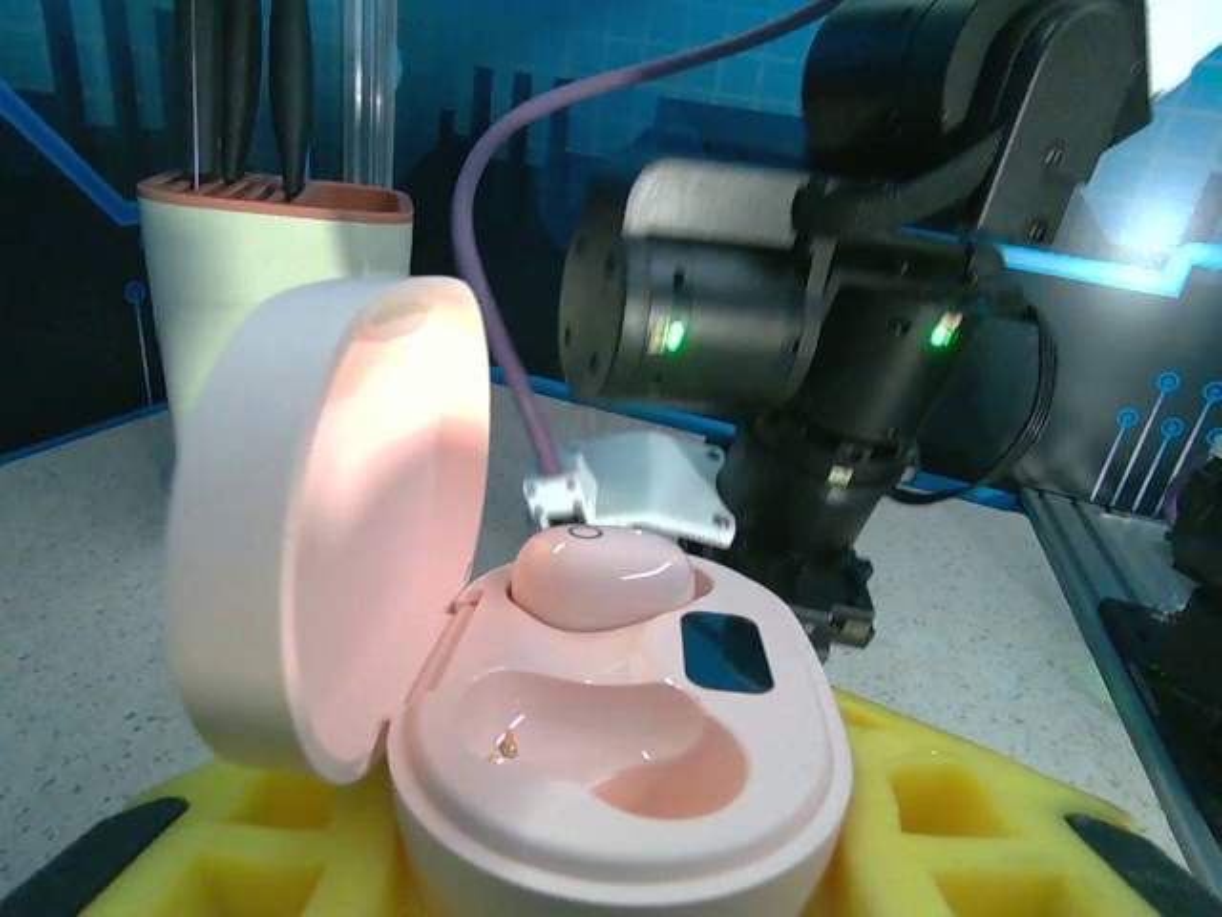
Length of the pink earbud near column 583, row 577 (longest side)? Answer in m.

0.020 meters

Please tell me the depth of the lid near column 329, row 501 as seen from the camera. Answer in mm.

65 millimeters

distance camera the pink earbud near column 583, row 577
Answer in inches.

3.1 inches

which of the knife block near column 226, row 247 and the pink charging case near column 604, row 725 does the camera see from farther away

the knife block

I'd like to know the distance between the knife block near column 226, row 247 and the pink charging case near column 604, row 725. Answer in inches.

14.6 inches

